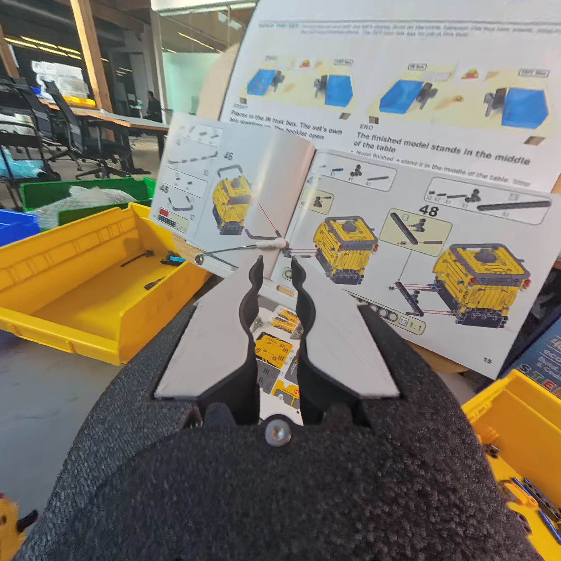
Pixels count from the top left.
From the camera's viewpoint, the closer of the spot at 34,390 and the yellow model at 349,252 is the yellow model at 349,252.
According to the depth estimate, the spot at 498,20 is 0.165 m from the camera.
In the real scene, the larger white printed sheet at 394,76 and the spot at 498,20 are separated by 0.068 m, point to point.
